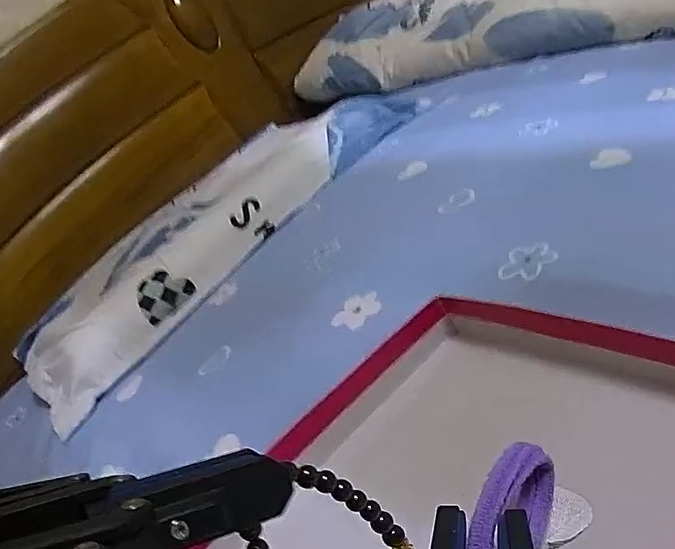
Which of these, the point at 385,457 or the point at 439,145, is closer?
the point at 385,457

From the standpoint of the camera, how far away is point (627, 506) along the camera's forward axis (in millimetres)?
175

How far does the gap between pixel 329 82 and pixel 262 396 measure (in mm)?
877

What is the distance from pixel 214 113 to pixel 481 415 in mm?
998

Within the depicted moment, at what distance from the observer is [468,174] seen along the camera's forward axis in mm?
533

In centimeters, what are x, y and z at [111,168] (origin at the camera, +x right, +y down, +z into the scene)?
(-45.0, -22.0, 98.8)

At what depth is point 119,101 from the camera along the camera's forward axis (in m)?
1.00

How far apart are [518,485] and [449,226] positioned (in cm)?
35.7

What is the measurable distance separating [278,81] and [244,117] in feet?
0.40

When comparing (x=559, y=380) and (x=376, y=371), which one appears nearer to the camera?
(x=559, y=380)

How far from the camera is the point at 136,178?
1.01 m

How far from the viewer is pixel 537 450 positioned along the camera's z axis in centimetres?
12.9

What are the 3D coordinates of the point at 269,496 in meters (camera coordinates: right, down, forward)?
(-0.023, 0.064, 0.151)

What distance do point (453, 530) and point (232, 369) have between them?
0.38 metres

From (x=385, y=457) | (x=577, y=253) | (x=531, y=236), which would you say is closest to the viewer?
(x=385, y=457)

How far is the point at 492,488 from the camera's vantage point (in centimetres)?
12.2

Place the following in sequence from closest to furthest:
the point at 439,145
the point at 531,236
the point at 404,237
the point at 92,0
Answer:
the point at 531,236, the point at 404,237, the point at 439,145, the point at 92,0

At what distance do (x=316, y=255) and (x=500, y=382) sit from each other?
12.46 inches

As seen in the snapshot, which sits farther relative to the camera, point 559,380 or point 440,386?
point 440,386

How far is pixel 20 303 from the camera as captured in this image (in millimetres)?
881

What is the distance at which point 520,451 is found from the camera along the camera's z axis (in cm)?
12.8

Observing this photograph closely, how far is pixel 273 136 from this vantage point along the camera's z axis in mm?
1027

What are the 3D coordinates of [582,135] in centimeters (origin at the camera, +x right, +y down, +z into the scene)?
(23.2, -14.7, 48.7)
